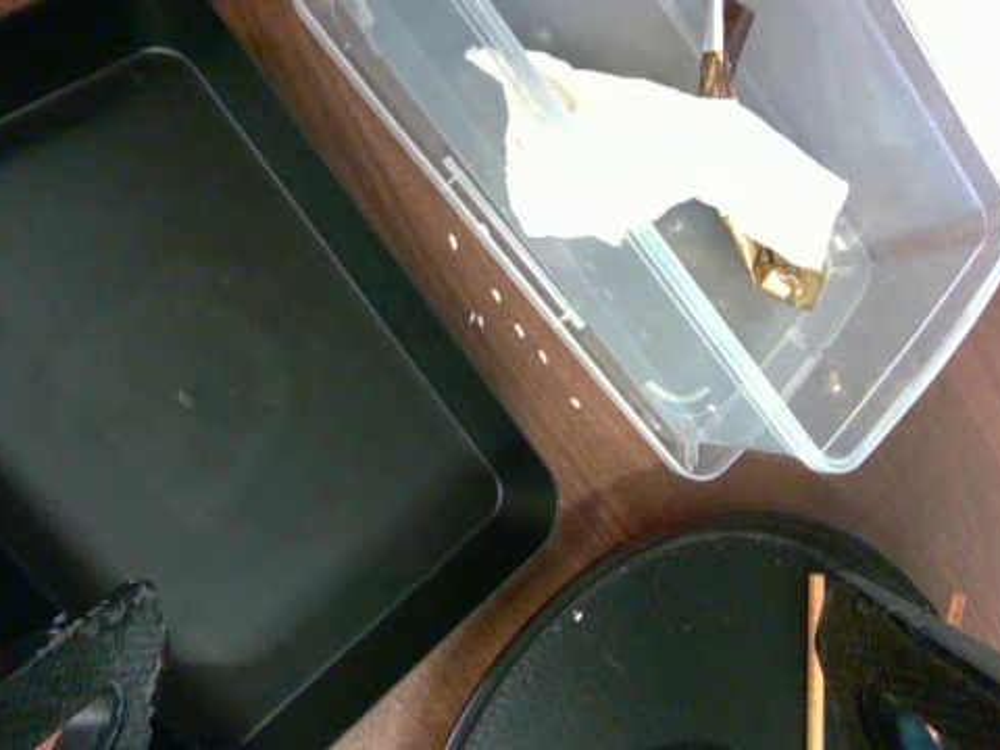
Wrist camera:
The shallow black rectangular tray near <159, 394> lies ahead of the gripper tips, along the gripper axis, by 7 inches.
Taken left-right from the claw, the shallow black rectangular tray near <159, 394> is located 5 inches left.
